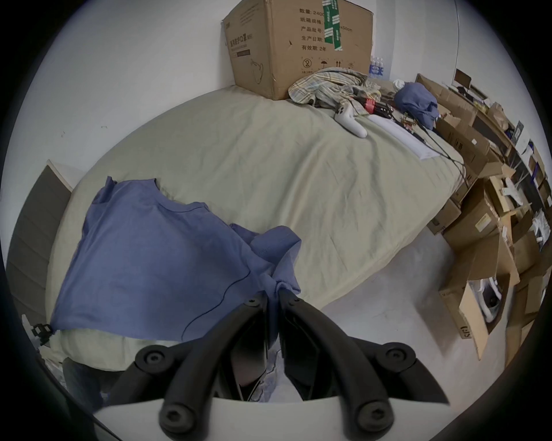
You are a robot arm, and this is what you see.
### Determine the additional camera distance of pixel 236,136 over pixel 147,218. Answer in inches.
4.5

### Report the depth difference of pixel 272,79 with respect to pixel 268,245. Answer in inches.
9.8

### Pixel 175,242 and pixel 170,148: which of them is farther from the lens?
pixel 170,148

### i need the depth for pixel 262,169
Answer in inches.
11.0

